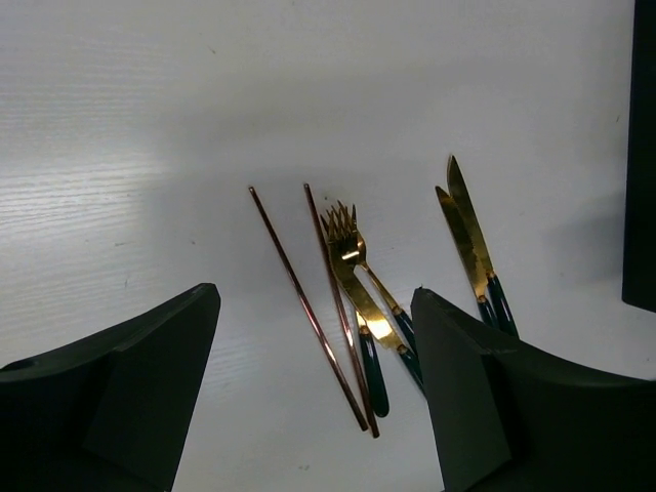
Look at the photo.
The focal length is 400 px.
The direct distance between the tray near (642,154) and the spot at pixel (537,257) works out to 14.5 centimetres.
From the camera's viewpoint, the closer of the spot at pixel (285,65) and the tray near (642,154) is the spot at pixel (285,65).
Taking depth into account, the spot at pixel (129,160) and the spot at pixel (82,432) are 22.1 centimetres apart.
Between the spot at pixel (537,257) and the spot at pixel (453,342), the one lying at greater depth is the spot at pixel (537,257).
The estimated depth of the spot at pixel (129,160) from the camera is 25.4 centimetres.
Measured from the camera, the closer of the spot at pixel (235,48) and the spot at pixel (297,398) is the spot at pixel (235,48).
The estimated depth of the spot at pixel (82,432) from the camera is 6.9 centimetres.
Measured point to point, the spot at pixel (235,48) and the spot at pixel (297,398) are 26.2 centimetres apart.
